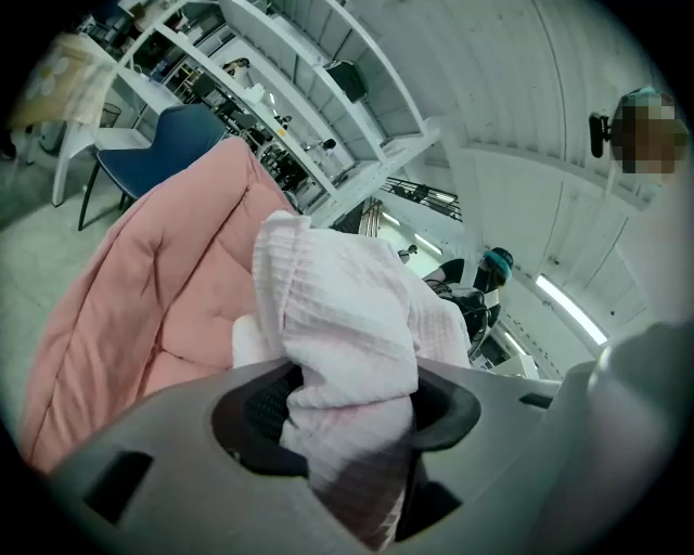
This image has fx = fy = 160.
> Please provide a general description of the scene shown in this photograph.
A gripper holds a piece of textured fabric in front of a padded, cushioned surface. Behind it is an indoor space with shelving, furniture and a person wearing something on the head. The view is strongly curved, as though taken through a fisheye lens.
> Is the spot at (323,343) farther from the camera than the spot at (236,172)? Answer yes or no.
No
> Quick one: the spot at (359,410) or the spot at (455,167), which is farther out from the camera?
The spot at (455,167)
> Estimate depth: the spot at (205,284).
About 11.9 inches
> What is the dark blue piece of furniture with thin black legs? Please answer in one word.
Chair
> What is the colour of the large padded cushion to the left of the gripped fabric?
The cushion is pink.
